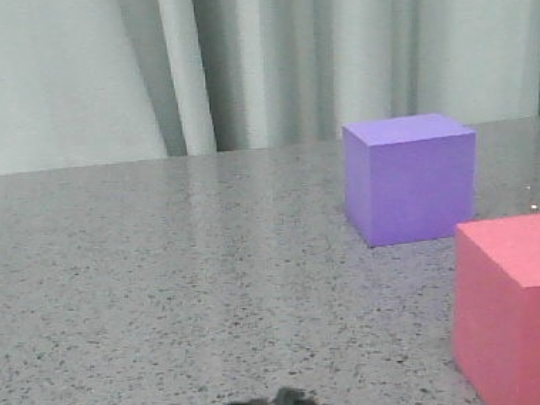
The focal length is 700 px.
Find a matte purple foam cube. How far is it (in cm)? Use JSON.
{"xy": [408, 187], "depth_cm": 38.9}
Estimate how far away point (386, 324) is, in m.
0.318
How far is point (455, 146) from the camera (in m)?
0.383
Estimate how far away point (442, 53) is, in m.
0.651
